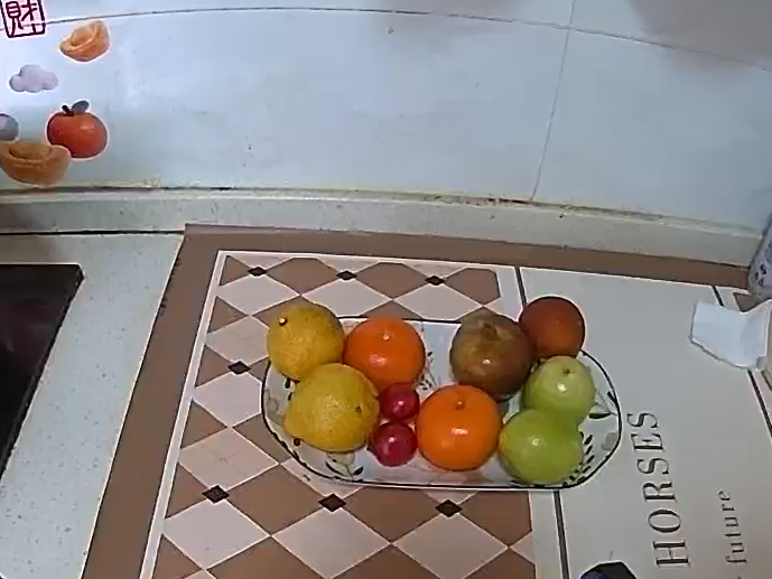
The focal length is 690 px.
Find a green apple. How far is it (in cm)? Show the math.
Pixel: (540, 442)
Edge pixels: (540, 409), (540, 484)
Span in the image = 484 - 409 = 75 px
Real span ≈ 5.1 cm
Depth = focal length * real span / span in the image = 690 * 5.1 / 75 = 46.9 cm
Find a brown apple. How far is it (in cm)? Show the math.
Pixel: (491, 351)
Edge pixels: (453, 338), (530, 369)
Span in the image = sqrt((530 - 453)^2 + (369 - 338)^2) = 83 px
Real span ≈ 6.3 cm
Depth = focal length * real span / span in the image = 690 * 6.3 / 83 = 52.4 cm
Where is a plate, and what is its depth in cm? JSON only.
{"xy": [603, 427], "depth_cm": 49.3}
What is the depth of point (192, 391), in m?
0.556
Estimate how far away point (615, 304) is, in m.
0.612
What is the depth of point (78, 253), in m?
0.678
